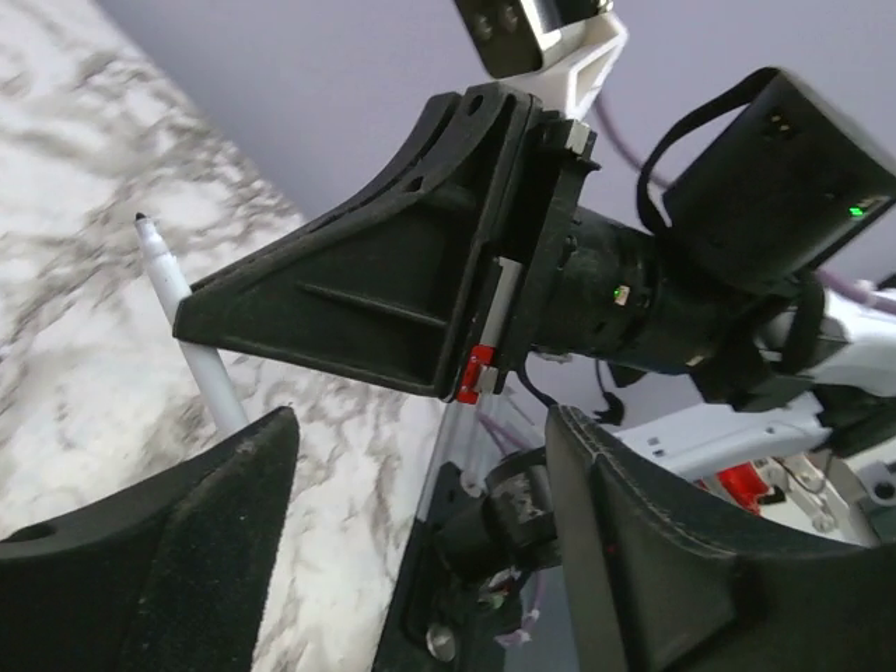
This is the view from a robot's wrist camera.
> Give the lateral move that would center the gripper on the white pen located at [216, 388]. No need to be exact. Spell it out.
six centimetres to the left
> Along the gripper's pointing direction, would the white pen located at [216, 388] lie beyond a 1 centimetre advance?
yes
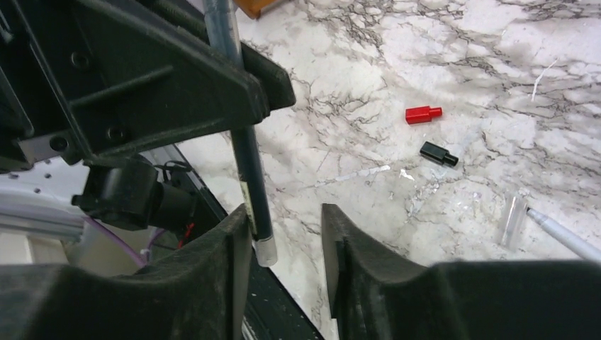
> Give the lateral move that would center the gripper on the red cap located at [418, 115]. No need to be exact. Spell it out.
twelve centimetres to the right
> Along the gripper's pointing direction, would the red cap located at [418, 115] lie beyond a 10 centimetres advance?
yes
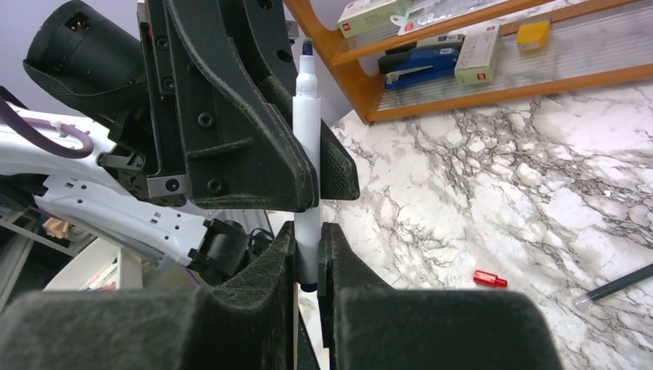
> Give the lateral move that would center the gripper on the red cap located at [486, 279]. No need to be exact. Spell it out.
eighteen centimetres to the right
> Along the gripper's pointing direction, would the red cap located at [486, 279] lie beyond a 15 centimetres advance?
no
